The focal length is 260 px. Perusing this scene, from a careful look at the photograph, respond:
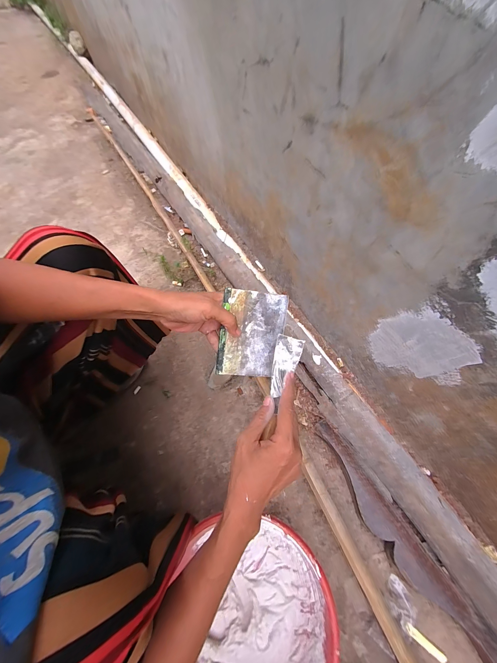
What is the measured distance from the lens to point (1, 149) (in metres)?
1.14

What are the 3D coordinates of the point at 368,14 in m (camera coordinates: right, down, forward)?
(0.114, -0.301, 0.246)

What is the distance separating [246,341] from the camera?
1.168 feet

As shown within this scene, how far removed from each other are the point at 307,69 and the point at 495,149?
245 mm

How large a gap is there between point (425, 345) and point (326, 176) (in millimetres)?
276

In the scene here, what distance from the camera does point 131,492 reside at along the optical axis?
53.3cm

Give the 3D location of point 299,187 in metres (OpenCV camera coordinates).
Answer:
(0.086, -0.241, 0.434)

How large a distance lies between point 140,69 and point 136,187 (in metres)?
0.35

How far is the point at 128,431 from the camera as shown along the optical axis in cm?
59.2

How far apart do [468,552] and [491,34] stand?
0.63m

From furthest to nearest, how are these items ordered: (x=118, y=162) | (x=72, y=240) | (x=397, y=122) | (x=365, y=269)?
(x=118, y=162), (x=365, y=269), (x=72, y=240), (x=397, y=122)

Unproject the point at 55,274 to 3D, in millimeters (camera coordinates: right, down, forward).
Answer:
(-227, -68, 305)

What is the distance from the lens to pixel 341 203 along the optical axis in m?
0.37

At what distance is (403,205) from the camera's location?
295 mm

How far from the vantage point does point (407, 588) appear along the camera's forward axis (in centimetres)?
43.8

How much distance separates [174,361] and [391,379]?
1.593ft

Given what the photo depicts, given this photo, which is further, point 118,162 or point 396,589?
point 118,162

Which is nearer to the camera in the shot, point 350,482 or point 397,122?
point 397,122

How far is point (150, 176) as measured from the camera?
97.1 centimetres

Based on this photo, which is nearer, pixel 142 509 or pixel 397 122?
pixel 397 122

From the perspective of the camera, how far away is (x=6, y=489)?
0.693 feet

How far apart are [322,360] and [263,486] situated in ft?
1.13

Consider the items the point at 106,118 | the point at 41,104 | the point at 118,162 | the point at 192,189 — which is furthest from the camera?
the point at 41,104
